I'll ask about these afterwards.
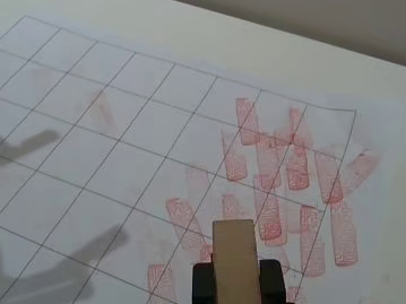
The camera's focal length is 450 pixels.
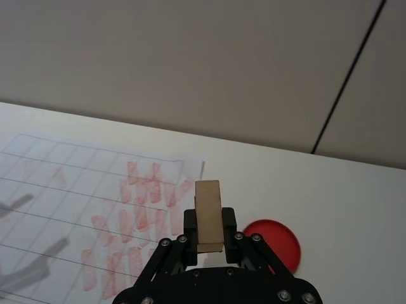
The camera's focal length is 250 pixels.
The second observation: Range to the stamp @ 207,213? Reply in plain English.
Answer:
Its depth is about 16.3 centimeters.
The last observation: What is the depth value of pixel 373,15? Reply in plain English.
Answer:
Roughly 26.9 centimeters from the viewpoint.
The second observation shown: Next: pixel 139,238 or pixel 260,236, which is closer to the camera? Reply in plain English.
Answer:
Pixel 260,236 is closest.
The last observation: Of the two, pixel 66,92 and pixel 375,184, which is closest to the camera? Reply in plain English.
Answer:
Pretty sure it's pixel 375,184.
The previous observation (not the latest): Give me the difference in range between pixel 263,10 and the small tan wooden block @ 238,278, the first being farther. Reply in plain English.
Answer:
Just about 19.2 centimeters.
